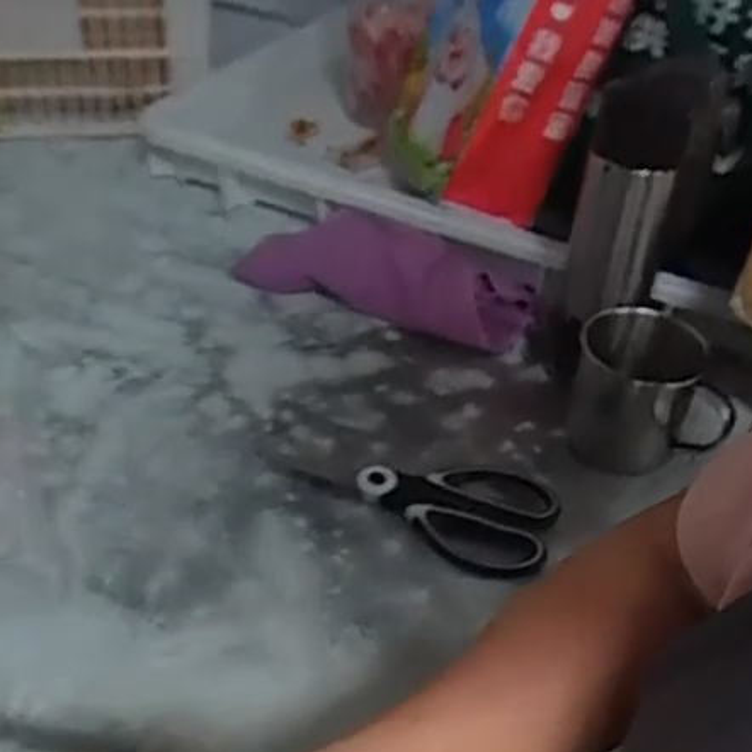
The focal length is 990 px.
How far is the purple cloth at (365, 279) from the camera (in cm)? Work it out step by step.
Edge pixels: (257, 244), (533, 319)
Actual span ≈ 23.3 cm
Apparent span = √((533 − 257)² + (319 − 244)²) = 286 px
Depth = focal length × actual span / apparent span = 990 × 23.3 / 286 = 80.7 cm
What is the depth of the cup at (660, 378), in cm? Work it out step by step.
Edge pixels: (650, 302), (650, 472)
Actual span ≈ 11.4 cm
Apparent span = 472 − 302 = 170 px
Depth = focal length × actual span / apparent span = 990 × 11.4 / 170 = 66.4 cm
